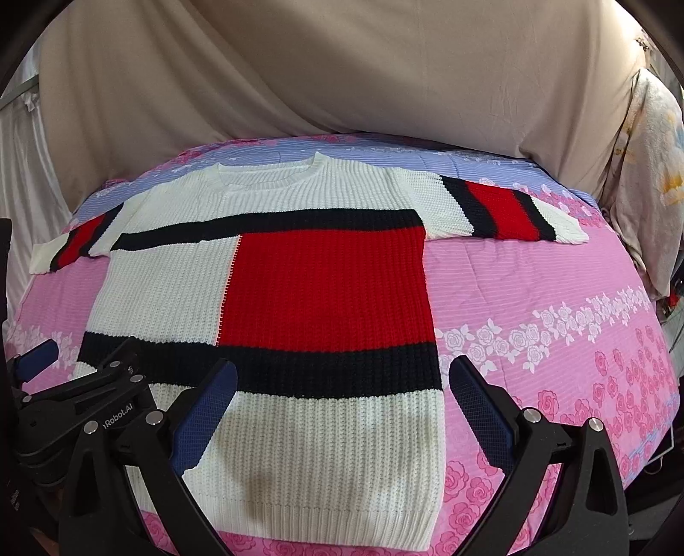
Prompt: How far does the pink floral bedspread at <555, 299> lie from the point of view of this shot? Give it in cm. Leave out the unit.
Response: 28.3

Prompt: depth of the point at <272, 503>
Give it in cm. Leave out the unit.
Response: 14.8

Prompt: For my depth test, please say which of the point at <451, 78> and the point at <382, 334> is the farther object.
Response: point at <451, 78>

